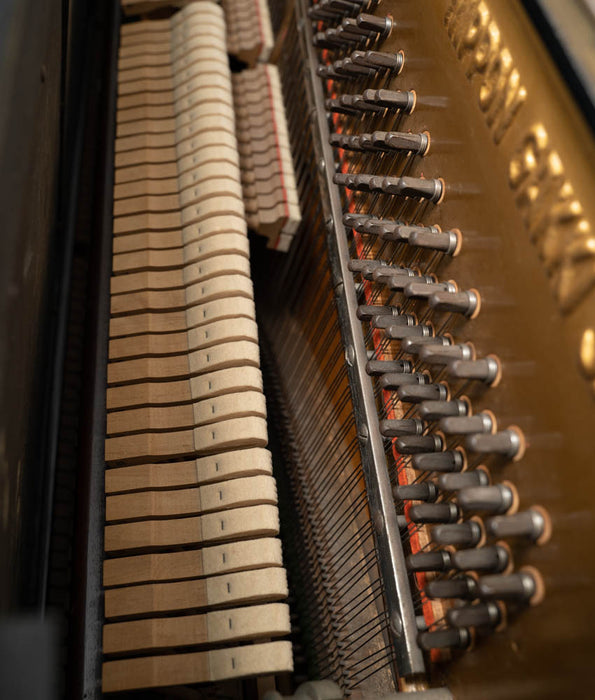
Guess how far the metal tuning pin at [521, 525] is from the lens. 46.0 cm
